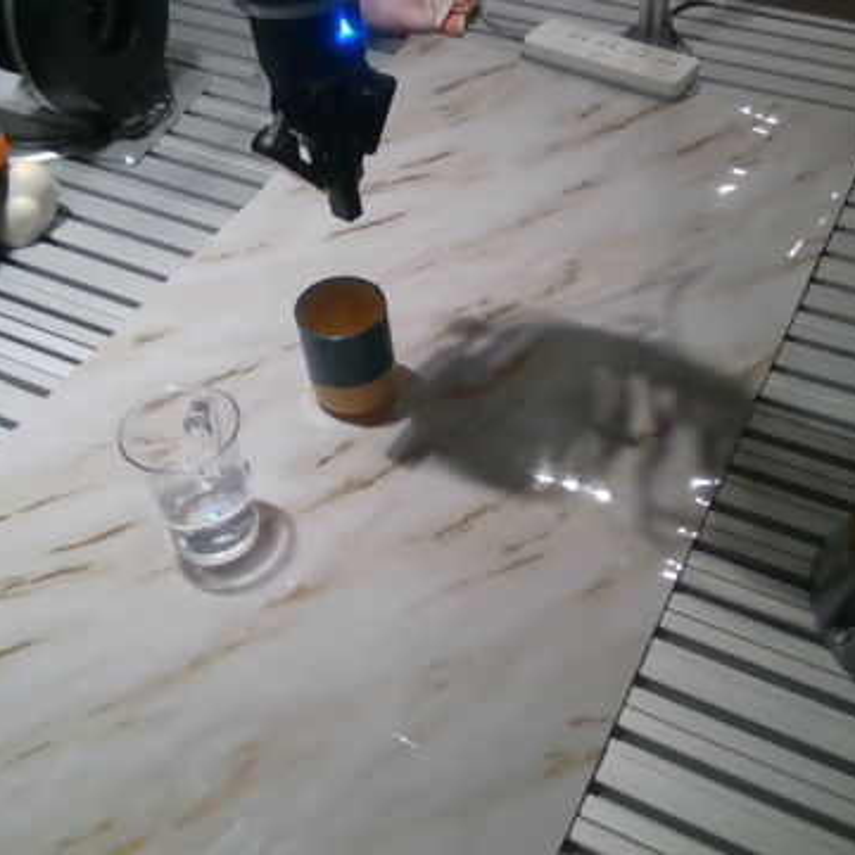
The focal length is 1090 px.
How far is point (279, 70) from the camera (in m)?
0.73
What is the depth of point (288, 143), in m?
0.76
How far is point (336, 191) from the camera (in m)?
0.81
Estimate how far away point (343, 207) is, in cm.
82.7
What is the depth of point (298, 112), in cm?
74.8
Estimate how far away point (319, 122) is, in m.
0.77
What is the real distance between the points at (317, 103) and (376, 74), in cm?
6.8
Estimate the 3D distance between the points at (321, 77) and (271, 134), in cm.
5.4
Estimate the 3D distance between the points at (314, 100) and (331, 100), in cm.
1.1
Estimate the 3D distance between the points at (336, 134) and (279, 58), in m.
0.07
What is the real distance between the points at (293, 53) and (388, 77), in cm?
10.3
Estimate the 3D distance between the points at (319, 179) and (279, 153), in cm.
4.6
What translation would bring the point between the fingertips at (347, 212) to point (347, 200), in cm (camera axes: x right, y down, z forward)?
0.3, -0.5, -2.2
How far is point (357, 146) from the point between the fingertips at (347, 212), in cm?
5.8
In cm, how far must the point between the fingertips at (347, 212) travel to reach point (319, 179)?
6.0
